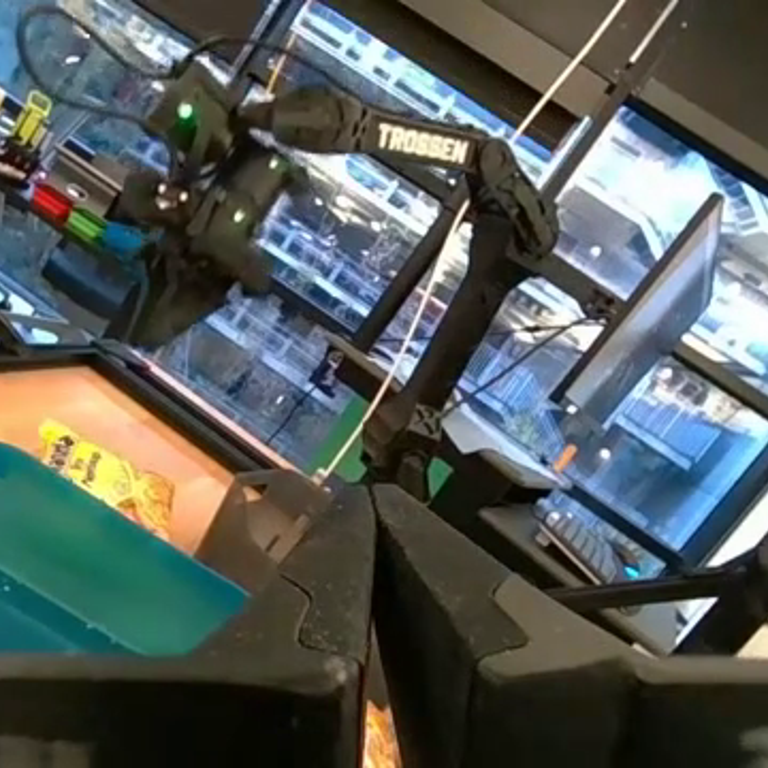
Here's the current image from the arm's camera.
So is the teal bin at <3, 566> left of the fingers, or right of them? left
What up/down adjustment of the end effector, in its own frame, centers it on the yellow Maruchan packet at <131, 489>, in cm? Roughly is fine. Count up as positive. -18
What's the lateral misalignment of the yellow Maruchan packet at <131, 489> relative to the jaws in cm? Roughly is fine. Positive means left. 13
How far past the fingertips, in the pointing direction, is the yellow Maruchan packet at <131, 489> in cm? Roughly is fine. 35
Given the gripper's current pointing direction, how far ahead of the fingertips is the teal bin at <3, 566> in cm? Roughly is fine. 24
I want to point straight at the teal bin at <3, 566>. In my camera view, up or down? down
